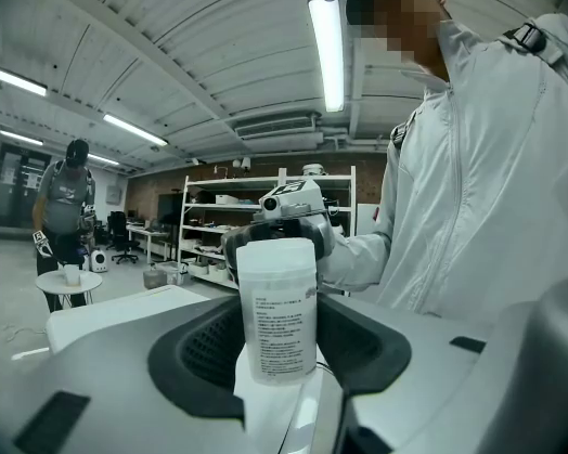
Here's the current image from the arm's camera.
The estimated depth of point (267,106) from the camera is 2.21 m.
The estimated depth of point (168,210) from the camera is 3.60 m.
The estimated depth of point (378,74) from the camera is 1.36 m.
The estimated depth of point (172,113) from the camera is 2.22 m.
